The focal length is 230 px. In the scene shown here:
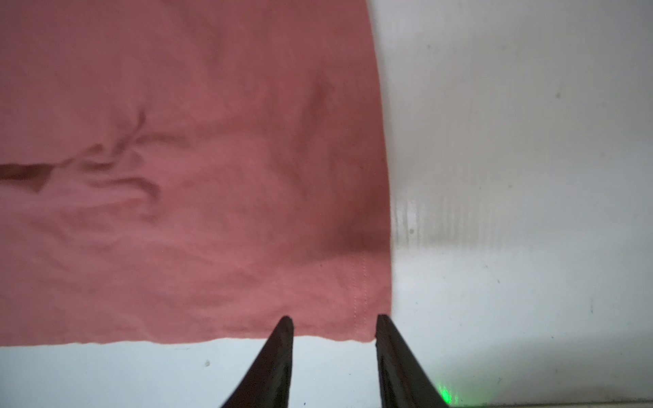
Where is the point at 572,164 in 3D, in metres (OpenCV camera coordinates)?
(0.118, -0.016, 0.112)

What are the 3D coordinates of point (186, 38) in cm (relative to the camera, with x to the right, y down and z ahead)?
(-6.6, -6.7, 10.2)

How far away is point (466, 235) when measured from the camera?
126mm

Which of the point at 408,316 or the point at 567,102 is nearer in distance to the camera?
the point at 567,102

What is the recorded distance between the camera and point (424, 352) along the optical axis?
0.495 ft

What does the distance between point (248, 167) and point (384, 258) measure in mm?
88

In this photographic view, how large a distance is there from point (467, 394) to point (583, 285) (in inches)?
3.97

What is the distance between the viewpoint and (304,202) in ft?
0.401

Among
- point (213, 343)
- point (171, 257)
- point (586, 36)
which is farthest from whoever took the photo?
point (213, 343)

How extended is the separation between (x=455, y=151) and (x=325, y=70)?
0.239 feet

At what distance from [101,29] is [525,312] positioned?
261 millimetres

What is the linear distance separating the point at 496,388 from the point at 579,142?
0.156 m

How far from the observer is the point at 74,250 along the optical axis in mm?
133

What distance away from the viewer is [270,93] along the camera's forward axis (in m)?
0.107

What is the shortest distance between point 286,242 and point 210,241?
4.4cm

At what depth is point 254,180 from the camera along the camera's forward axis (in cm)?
11.9

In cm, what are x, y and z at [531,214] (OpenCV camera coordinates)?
(10.5, 0.8, 12.0)

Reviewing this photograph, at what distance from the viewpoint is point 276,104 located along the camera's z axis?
0.108 metres

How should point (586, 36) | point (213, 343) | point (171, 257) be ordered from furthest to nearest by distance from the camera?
point (213, 343)
point (171, 257)
point (586, 36)

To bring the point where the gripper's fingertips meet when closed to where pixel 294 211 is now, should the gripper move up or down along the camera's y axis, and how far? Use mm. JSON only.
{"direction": "up", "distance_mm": 44}

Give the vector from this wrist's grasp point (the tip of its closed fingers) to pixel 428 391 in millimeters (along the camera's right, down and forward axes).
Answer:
(24, -7, -40)

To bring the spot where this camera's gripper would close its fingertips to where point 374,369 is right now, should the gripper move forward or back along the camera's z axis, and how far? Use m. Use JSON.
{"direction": "back", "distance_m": 0.030}

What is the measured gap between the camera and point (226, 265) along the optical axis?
13.3cm

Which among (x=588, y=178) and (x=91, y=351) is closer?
(x=588, y=178)

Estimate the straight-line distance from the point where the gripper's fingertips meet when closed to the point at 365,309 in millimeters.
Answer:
54

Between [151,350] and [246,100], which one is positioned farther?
[151,350]

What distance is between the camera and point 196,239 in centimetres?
12.9
